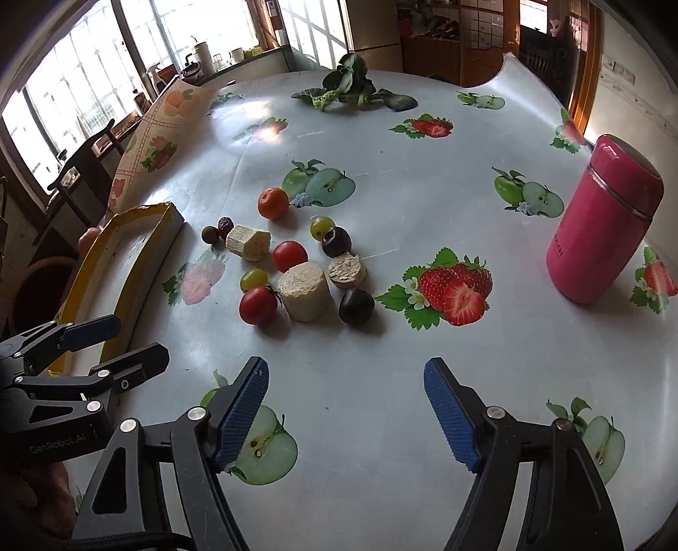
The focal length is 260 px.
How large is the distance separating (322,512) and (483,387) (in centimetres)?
13.4

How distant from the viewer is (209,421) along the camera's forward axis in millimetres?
68

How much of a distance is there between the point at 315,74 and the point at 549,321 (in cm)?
56.0

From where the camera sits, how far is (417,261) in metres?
0.213

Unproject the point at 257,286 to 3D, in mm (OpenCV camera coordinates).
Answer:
(-76, -4, 214)

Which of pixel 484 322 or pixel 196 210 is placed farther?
pixel 196 210

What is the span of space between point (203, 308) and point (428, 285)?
8.28 inches

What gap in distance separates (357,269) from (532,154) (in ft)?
1.016

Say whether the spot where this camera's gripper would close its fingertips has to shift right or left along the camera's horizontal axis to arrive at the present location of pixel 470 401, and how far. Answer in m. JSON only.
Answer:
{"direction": "right", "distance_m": 0.043}

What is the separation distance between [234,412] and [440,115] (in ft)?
1.435

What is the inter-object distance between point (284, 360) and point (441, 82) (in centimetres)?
55.7

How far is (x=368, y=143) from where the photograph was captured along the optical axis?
30.6 cm

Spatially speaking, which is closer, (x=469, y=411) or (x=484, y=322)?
(x=469, y=411)

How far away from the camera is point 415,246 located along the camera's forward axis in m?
0.222

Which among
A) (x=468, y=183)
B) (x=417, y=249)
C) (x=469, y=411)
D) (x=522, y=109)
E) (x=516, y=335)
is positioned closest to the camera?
(x=469, y=411)

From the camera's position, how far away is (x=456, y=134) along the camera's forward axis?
294 mm

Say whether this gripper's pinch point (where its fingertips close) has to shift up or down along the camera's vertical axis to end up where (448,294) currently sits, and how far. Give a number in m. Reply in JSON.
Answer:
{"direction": "up", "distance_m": 0.034}

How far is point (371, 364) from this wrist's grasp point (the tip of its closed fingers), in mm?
50

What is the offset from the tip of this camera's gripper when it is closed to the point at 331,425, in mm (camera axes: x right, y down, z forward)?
(-11, 52, 27)

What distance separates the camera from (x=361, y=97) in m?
0.337

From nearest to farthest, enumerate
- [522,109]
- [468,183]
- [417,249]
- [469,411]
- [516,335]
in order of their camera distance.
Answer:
1. [469,411]
2. [516,335]
3. [417,249]
4. [468,183]
5. [522,109]

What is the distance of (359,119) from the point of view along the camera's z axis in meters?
0.336

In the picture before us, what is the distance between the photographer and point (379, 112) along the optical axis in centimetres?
34.0

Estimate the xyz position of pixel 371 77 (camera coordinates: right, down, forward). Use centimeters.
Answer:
(4.8, -40.8, 37.1)

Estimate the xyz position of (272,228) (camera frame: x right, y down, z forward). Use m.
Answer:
(-0.081, -0.068, 0.270)

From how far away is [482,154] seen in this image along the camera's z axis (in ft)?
0.882

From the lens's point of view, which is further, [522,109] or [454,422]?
[522,109]
